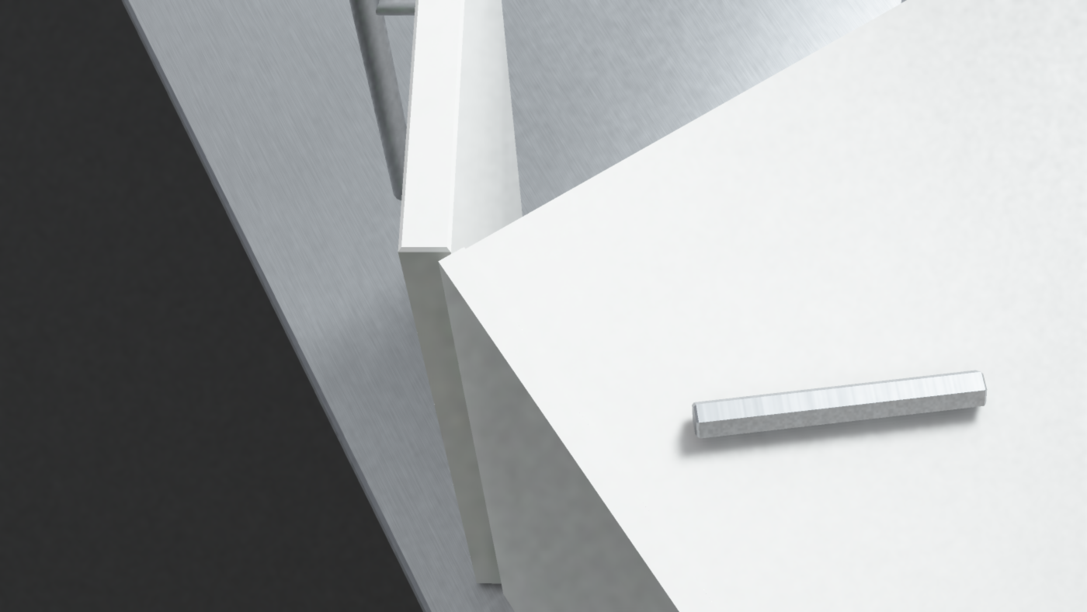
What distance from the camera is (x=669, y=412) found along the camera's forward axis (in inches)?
16.72

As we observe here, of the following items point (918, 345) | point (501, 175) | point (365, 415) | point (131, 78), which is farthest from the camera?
point (131, 78)

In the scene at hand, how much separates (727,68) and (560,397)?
424 mm

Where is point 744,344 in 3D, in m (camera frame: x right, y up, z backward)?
(0.051, -0.010, -0.432)

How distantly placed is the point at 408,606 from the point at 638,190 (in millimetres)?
944

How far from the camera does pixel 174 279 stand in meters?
1.489

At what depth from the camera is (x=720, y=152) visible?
18.04 inches

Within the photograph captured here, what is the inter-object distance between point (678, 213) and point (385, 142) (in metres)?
0.239

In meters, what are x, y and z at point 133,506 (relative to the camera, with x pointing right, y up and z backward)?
(-0.336, -0.164, -1.395)

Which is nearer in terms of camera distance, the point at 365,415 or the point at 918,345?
the point at 918,345

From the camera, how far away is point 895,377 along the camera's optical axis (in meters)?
0.427

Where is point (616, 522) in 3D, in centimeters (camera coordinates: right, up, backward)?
(1.8, -5.2, -41.3)

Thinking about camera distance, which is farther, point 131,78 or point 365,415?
point 131,78

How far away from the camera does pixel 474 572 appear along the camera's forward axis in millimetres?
692

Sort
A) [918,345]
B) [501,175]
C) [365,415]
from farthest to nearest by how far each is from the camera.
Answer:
[365,415], [501,175], [918,345]

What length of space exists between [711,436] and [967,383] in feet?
0.209

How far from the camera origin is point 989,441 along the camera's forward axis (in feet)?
1.372

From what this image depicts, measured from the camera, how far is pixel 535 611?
0.642 metres

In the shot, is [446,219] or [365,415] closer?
[446,219]

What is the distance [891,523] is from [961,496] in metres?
0.019

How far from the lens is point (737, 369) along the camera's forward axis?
1.409ft

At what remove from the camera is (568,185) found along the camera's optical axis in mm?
793

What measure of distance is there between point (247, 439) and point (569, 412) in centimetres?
102.8
